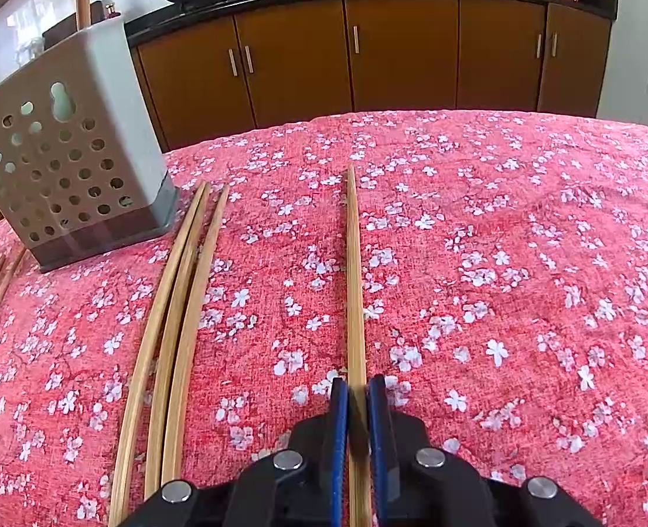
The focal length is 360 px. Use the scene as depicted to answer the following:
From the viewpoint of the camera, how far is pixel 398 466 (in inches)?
2.77

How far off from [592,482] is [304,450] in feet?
0.329

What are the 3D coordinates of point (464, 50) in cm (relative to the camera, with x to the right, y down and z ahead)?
(51.0, -83.6, 114.1)

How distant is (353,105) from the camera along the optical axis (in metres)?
1.310

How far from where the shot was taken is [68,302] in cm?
18.9

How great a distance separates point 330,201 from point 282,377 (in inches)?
4.71

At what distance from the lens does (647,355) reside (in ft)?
0.361

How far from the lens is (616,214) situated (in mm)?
185

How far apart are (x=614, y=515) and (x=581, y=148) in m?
0.301

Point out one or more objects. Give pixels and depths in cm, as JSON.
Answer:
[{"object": "holder", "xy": [67, 153], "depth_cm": 17.1}]

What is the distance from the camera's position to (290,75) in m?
1.213

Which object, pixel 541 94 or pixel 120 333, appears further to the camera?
pixel 541 94

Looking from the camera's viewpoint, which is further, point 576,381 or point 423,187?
point 423,187

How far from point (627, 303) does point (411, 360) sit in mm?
119

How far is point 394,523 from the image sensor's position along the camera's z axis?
57mm

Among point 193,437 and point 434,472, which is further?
point 193,437

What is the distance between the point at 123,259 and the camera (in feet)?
0.692

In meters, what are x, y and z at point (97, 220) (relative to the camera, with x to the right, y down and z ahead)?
(-0.153, -0.033, 0.209)
